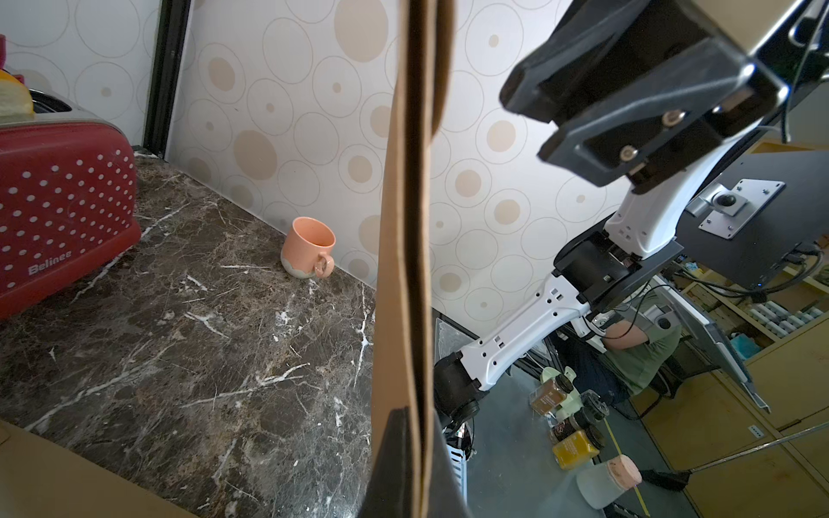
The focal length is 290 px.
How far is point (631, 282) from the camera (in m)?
0.387
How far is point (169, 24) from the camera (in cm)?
56.0
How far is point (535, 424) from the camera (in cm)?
69.7
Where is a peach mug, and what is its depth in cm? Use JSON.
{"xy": [309, 247], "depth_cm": 55.7}
